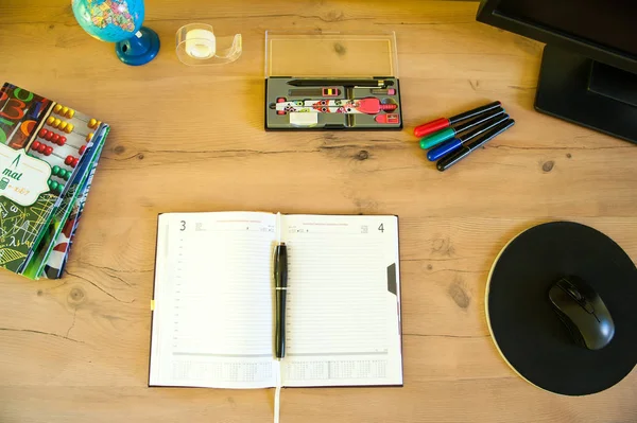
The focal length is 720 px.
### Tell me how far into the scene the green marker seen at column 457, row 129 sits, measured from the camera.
963 millimetres.

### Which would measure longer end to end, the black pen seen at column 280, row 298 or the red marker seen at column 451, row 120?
The black pen.

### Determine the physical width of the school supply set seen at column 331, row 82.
180 millimetres.

